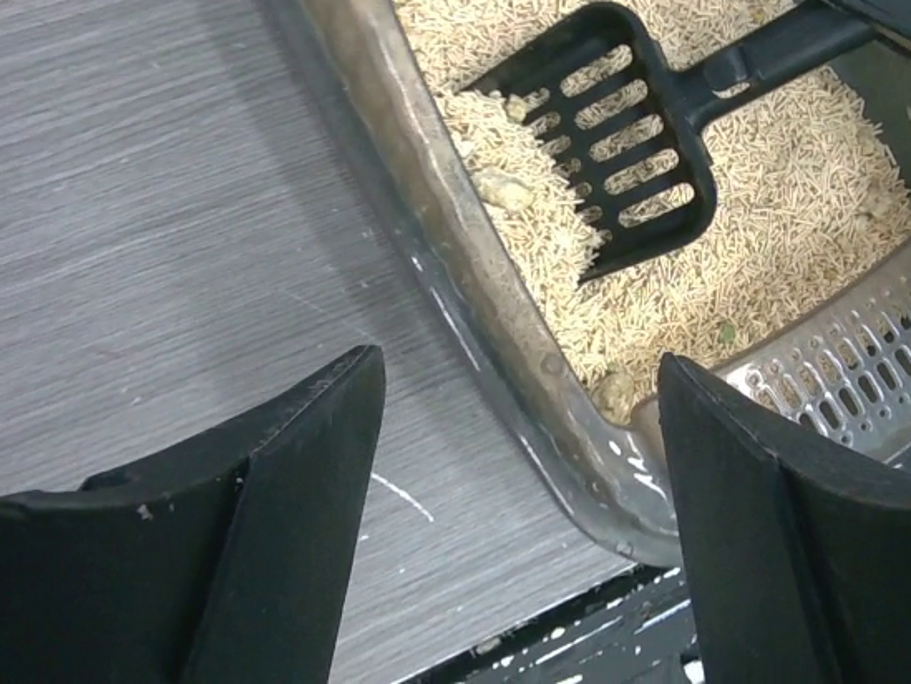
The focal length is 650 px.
<question>If the camera had to face the litter box at (886, 359) squarely, which way would it rotate, right or left?</question>
<answer>Right</answer>
<question>For someone facing the lens head-on, which arm, right or left, would have to reach across their body to touch the litter box at (886, 359)?</question>
<answer>Right</answer>
